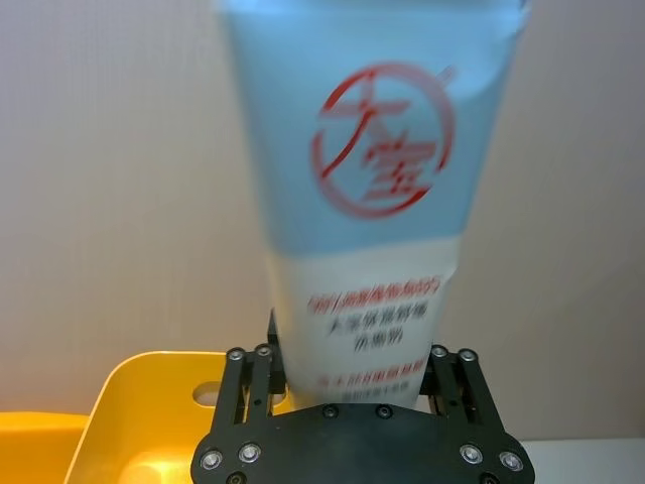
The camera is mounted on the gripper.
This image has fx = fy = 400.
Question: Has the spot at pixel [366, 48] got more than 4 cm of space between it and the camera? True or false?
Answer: true

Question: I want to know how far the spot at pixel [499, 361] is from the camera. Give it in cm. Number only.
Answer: 39.2

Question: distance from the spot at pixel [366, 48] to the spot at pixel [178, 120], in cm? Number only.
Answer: 18.3

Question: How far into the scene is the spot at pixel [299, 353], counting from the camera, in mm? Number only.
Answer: 125

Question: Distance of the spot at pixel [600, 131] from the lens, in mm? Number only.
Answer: 288

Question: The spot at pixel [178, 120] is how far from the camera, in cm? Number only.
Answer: 23.4

